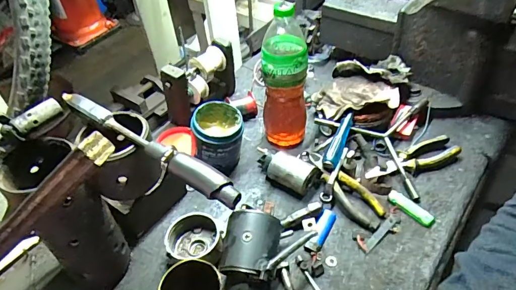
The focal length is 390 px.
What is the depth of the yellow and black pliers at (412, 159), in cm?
72.9
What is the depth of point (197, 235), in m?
0.587
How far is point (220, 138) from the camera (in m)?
0.673
